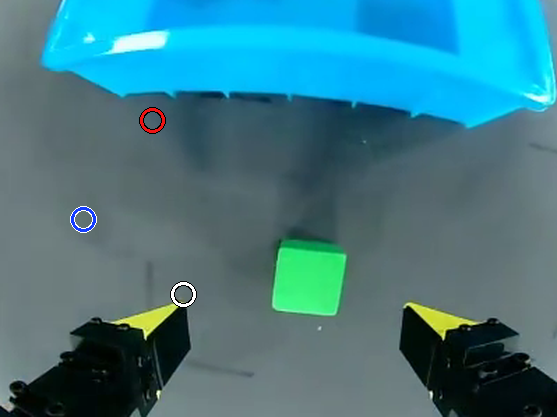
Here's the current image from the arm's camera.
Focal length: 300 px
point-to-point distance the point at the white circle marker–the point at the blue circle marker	8.7 cm.
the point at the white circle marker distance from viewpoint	16.1 cm.
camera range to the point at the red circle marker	16.0 cm.
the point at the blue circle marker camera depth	16.7 cm.
